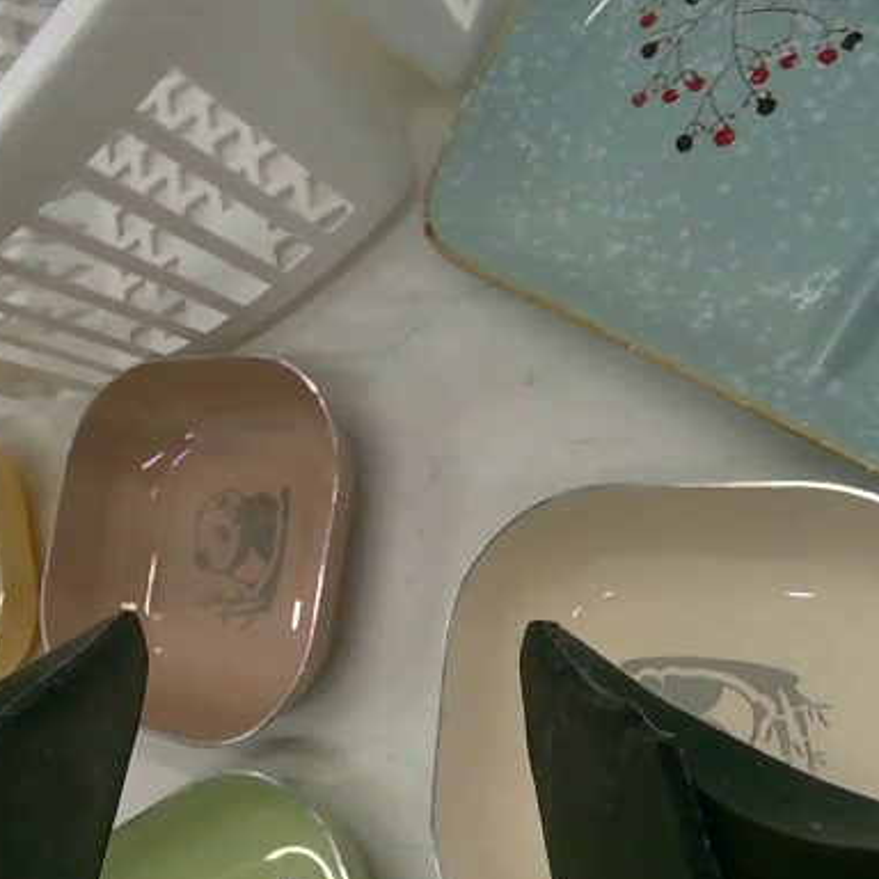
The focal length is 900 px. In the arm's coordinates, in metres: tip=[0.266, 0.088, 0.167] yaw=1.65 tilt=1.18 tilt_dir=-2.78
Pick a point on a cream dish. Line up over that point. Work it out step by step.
Cream dish: pixel (735, 667)
Going straight down, the gripper lands at: (623, 683)
Error right in the picture: about 0.033 m
Error up in the picture: about 0.003 m
Picture right, in the arm's axes = (cos(yaw), sin(yaw)) = (cos(1.65), sin(1.65)) = (-0.079, 0.997)
Picture up, in the arm's axes = (-sin(yaw), cos(yaw)) = (-0.997, -0.079)
Move = error right * picture right + error up * picture up = 0.033 * (-0.079, 0.997) + 0.003 * (-0.997, -0.079) = (-0.006, 0.033) m
Target = tip + move = (0.266, 0.088) + (-0.006, 0.033) = (0.260, 0.121) m
Length of the move = sqrt((-0.006)^2 + 0.033^2) = 0.034 m
Lined up before the move (within 0.02 m)? 0.034 >= 0.02, so no
